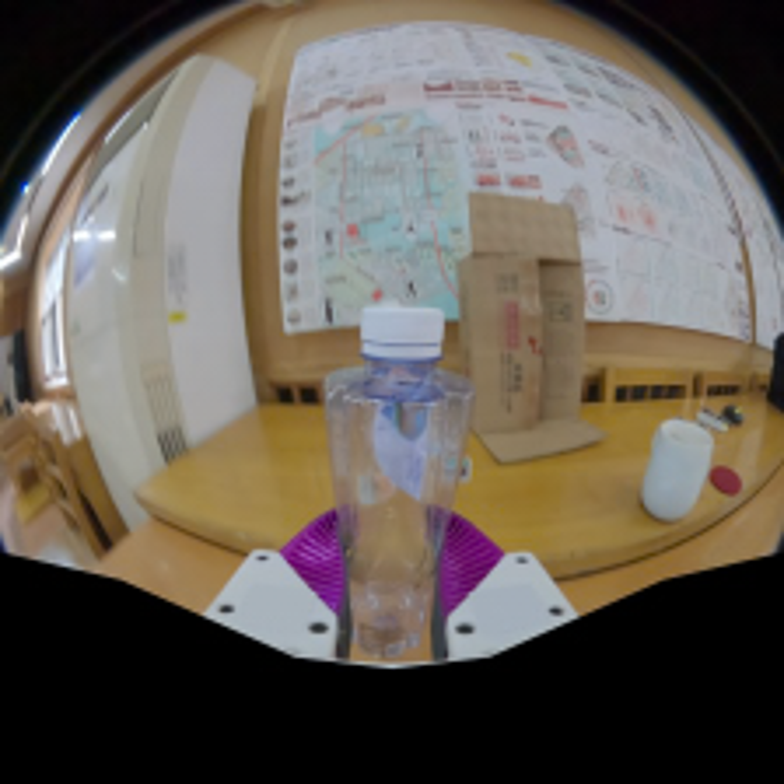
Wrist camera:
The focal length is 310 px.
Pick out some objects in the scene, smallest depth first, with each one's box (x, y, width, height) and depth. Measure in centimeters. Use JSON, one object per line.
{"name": "cardboard box", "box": [458, 192, 144, 270], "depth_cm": 42.2}
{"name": "wooden chair", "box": [581, 368, 21, 34], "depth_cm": 63.4}
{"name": "wooden chair", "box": [276, 382, 46, 24], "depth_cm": 82.5}

